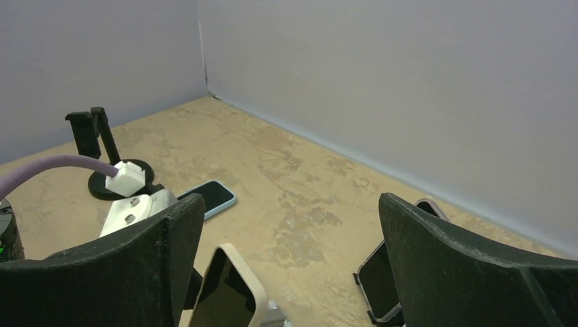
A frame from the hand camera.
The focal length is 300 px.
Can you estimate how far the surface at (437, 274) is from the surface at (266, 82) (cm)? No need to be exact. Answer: 74 cm
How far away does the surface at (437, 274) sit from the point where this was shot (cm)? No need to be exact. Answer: 9 cm
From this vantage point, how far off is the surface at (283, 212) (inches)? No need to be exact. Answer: 21 in
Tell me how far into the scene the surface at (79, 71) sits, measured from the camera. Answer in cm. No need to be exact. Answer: 66 cm
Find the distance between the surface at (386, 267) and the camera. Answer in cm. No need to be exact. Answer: 36 cm
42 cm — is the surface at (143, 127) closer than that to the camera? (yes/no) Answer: No
